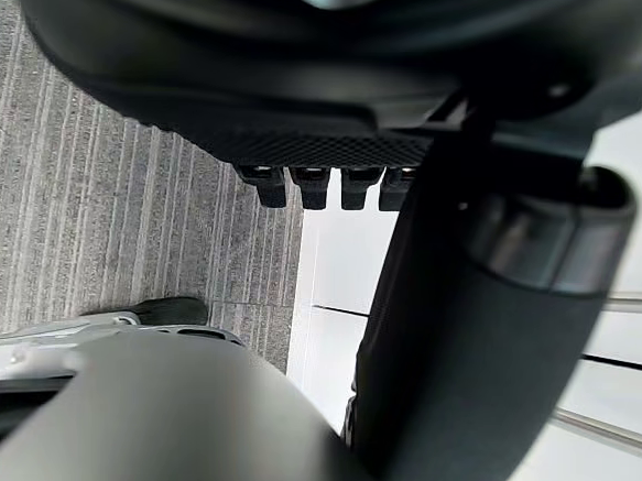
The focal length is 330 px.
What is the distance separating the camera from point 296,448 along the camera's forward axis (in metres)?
0.058

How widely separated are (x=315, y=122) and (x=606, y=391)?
20.0 cm

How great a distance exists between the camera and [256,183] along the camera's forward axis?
0.452ft

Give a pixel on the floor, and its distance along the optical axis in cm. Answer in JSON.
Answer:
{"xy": [98, 203], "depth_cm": 53.0}

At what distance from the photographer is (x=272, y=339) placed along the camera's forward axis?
0.616m

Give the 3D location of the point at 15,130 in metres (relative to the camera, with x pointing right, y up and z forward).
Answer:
(-0.439, 0.158, 0.493)

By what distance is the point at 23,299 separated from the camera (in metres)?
0.480

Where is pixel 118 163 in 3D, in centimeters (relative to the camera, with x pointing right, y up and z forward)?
(-32.2, 12.2, 54.5)

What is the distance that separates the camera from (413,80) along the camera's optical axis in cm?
4.5

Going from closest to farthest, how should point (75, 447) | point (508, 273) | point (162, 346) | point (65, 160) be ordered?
point (508, 273)
point (75, 447)
point (162, 346)
point (65, 160)

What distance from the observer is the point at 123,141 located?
21.69 inches

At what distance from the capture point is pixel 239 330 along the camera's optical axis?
594 millimetres

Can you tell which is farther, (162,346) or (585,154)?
(162,346)

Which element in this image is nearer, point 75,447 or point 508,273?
point 508,273

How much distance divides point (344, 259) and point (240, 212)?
25.0cm

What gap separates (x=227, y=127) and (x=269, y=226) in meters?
0.574

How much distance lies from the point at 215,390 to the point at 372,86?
0.105m

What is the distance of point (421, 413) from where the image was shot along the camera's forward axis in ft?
0.147
